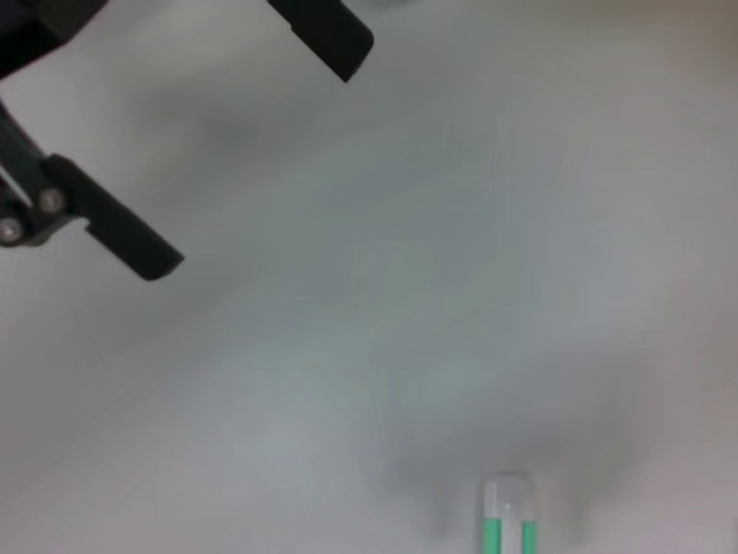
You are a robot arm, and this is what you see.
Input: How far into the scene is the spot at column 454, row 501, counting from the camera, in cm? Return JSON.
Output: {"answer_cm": 22.5}
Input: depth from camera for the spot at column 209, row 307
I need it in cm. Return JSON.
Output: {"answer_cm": 24.7}
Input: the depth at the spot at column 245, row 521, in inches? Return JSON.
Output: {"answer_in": 9.0}
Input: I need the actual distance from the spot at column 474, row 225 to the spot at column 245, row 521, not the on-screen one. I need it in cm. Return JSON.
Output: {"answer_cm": 12.6}
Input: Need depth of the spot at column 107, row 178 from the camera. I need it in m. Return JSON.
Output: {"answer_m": 0.261}
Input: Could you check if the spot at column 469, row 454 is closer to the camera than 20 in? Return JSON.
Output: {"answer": true}
